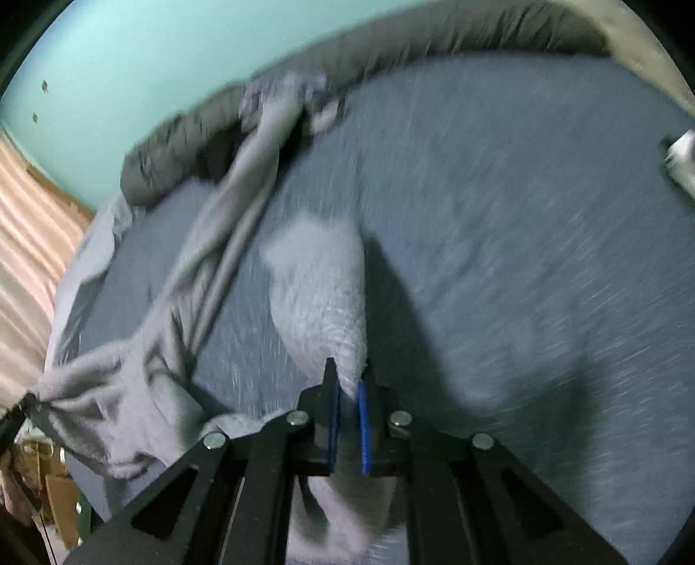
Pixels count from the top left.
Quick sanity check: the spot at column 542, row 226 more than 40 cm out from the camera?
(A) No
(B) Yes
A
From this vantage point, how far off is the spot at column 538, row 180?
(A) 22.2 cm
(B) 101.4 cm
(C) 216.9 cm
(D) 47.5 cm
A
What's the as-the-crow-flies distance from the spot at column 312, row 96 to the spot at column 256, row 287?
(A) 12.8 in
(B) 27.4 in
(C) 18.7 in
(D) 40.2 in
C
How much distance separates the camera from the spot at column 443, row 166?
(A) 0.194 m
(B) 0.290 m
B
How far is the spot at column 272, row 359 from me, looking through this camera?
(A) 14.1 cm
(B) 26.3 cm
B
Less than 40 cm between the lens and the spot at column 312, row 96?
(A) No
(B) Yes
A
